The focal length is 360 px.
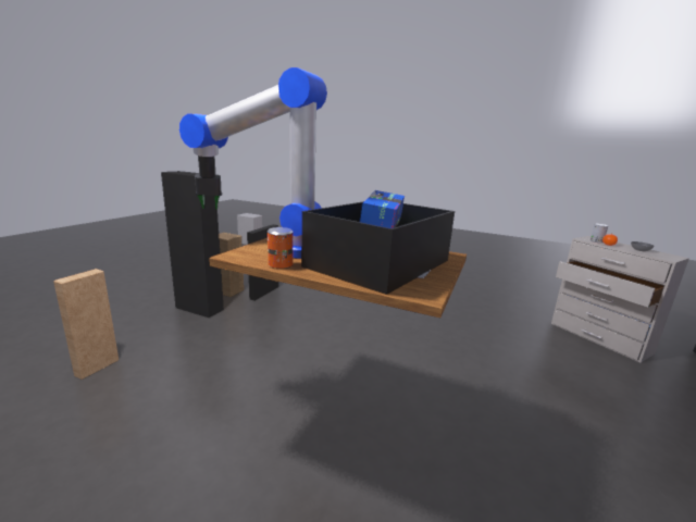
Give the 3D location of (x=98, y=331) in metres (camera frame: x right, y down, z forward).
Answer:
(-1.209, 0.340, 1.731)

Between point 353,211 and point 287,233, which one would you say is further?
point 353,211

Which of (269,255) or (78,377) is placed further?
(78,377)

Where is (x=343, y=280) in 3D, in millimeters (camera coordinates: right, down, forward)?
(-14, 52, 985)

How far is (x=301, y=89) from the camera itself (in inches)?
39.33

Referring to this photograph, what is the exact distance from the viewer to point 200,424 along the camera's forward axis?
1.473m

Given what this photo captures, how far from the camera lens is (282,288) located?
2.871 meters

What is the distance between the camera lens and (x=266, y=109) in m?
1.065

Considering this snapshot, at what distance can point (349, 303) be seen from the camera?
104.77 inches

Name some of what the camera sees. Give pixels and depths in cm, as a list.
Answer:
- can (280, 248): 102.6 cm
- box (382, 209): 105.3 cm

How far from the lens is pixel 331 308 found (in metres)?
2.575

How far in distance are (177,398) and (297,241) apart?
40.04 inches

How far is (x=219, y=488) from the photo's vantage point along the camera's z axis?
1.208m

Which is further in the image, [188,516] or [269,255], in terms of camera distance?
[188,516]

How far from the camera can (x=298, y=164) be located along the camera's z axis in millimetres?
1085

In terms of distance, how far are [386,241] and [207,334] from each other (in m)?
1.659

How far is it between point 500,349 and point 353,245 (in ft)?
5.320

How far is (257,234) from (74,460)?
1564 millimetres
